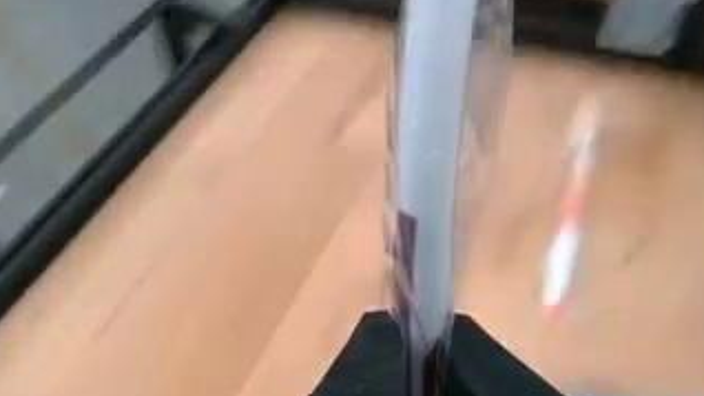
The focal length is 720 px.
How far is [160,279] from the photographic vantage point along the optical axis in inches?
17.04

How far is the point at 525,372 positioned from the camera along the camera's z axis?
0.083 metres

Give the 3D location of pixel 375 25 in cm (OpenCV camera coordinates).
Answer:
(2.0, -14.7, 61.5)

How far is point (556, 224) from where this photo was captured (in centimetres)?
44.4

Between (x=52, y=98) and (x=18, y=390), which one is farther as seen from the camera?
(x=52, y=98)

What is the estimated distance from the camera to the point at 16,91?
81.69 inches

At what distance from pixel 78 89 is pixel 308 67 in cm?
166.1

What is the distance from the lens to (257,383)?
0.379 metres

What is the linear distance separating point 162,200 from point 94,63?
1822 millimetres

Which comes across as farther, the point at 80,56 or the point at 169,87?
the point at 80,56

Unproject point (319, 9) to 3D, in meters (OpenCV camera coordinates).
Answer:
(-0.029, -0.165, 0.636)

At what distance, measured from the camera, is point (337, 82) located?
1.845ft

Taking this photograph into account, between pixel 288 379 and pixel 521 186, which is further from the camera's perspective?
pixel 521 186

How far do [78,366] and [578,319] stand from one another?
0.277 m

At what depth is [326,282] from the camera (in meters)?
0.423

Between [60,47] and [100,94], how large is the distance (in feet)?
1.048

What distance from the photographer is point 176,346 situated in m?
0.398
